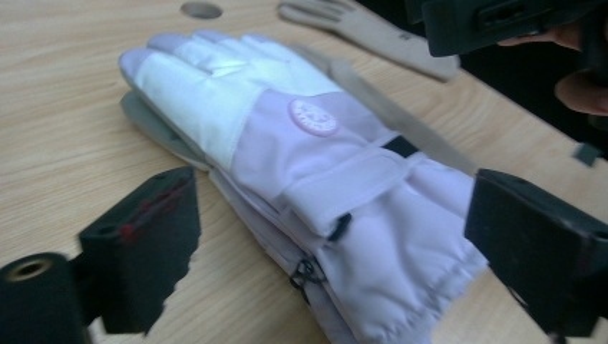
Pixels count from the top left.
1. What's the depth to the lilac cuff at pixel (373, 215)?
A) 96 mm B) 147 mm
B
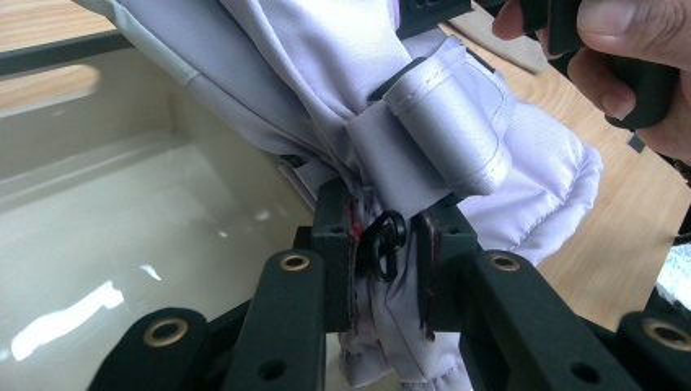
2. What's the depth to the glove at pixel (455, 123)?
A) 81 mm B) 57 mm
A
